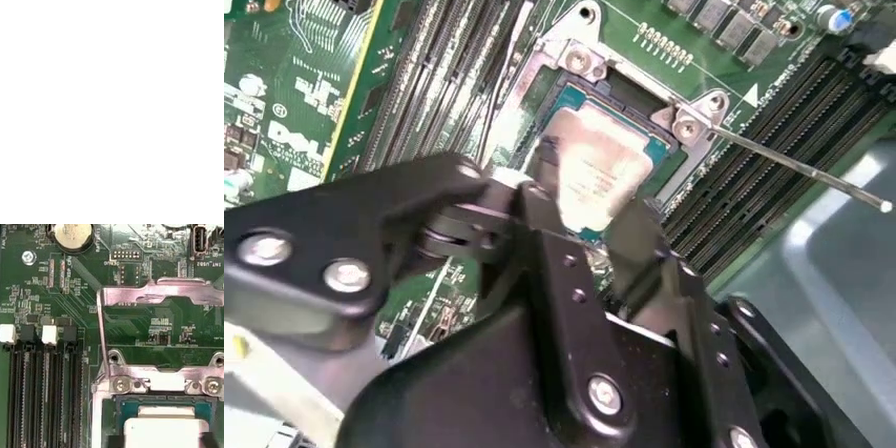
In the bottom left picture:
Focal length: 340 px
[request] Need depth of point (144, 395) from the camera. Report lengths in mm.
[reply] Approx. 170 millimeters.
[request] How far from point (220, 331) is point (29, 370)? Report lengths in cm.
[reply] Approx. 10 centimeters.
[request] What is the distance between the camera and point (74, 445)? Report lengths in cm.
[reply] Approx. 18 centimeters.
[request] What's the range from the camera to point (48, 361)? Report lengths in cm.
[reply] Approx. 18 centimeters.
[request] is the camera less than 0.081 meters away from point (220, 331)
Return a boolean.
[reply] False
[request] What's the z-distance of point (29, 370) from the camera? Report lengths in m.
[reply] Approx. 0.18 meters.
